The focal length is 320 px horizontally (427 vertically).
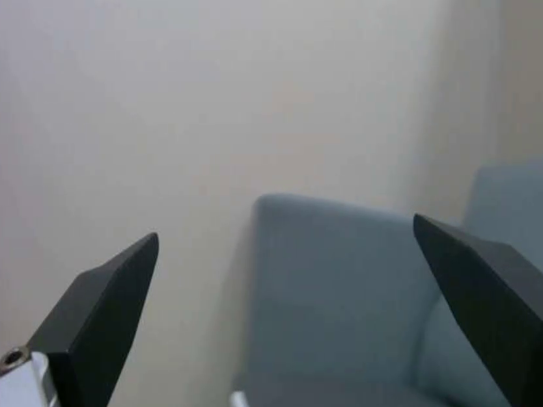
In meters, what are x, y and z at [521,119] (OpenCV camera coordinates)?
(0.754, -0.190, 0.982)

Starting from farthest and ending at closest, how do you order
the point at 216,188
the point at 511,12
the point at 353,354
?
the point at 511,12 → the point at 216,188 → the point at 353,354

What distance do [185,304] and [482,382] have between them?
0.650 metres

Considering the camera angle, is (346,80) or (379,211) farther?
(346,80)

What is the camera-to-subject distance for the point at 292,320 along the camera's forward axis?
0.708m

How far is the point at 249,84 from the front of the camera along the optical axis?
88.6cm

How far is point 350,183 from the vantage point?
0.940 m

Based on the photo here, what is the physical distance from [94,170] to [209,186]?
0.959ft

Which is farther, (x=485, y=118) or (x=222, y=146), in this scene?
(x=485, y=118)

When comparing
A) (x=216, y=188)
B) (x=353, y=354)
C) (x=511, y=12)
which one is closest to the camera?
(x=353, y=354)

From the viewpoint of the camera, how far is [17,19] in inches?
30.36

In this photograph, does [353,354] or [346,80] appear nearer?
[353,354]

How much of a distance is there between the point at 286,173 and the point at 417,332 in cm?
43.6

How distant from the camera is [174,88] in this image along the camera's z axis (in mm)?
845

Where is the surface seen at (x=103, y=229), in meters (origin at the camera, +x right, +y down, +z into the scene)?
(-0.429, 0.049, 0.801)

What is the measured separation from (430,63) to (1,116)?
3.917 ft

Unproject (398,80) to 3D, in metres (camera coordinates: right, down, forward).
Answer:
(0.385, -0.280, 0.979)

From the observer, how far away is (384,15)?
97.4 centimetres

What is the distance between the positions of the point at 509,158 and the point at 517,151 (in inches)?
1.23

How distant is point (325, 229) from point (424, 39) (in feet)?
1.992

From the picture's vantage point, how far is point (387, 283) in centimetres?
75.1

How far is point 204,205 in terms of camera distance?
2.803ft

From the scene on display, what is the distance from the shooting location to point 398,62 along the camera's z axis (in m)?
0.981
